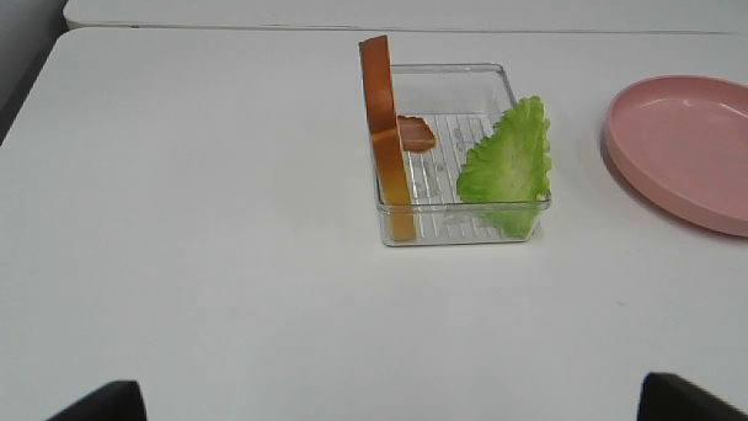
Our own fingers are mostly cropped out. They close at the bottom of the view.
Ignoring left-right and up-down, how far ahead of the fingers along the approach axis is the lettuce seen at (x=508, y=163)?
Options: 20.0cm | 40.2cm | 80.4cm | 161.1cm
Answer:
40.2cm
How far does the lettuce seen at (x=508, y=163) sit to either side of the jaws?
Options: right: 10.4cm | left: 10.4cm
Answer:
right: 10.4cm
